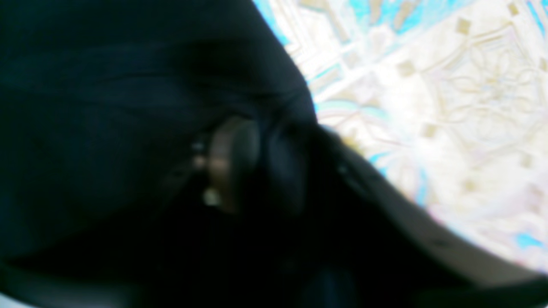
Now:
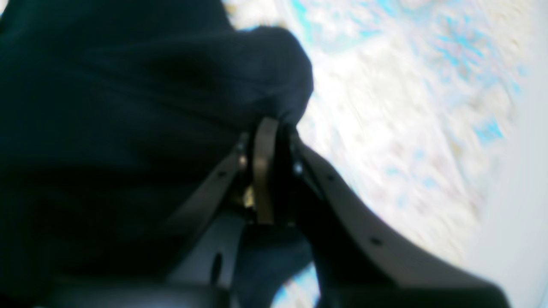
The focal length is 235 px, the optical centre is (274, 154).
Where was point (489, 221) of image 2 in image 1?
out of view
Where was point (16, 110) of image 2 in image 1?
out of view
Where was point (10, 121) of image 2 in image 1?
out of view
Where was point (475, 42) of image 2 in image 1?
out of view
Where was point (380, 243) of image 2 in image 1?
on the gripper
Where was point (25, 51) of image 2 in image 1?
out of view
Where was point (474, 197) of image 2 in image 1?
out of view
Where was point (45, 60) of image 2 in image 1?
out of view
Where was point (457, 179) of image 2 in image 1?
out of view
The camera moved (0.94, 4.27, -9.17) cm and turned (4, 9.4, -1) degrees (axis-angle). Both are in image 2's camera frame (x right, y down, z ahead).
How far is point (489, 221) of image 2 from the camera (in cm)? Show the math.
In image 1: out of view, so can't triangulate
Depth by eye ≈ 24.2 cm
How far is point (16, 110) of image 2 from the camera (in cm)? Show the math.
In image 1: out of view, so can't triangulate
Depth by eye ≈ 16.8 cm
